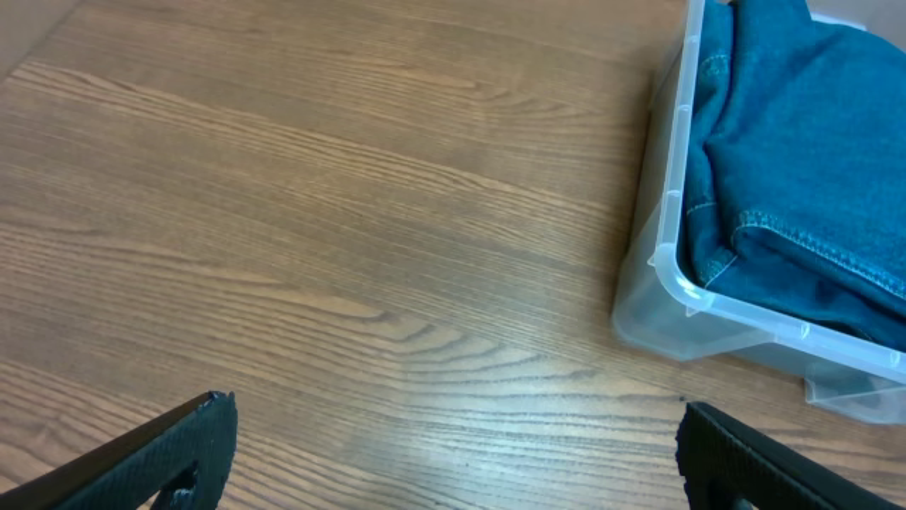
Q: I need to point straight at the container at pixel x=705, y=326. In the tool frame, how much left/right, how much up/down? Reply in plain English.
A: The sideways and vertical offset from the gripper's axis to the container at pixel x=705, y=326 is 16.5 cm to the right and 10.2 cm down.
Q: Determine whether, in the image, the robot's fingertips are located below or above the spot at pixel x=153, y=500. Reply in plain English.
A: In the image, the robot's fingertips are above the spot at pixel x=153, y=500.
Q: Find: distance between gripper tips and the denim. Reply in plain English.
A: Right now, the denim is 31.7 cm from the gripper tips.
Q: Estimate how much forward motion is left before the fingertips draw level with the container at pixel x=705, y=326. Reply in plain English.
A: Measured along the approach axis, the fingertips are short of the container by 18.0 cm.
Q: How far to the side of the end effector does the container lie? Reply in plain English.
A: The left/right displacement of the container relative to the tool tip is 16.5 cm to the right.
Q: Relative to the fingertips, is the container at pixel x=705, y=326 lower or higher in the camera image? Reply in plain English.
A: In the camera image, the container at pixel x=705, y=326 appears higher than the fingertips.
